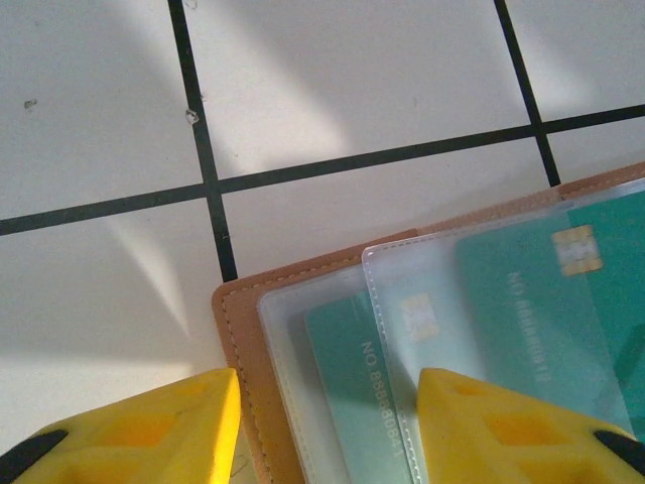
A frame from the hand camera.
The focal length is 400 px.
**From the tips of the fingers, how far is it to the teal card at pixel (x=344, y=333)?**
approx 14 mm

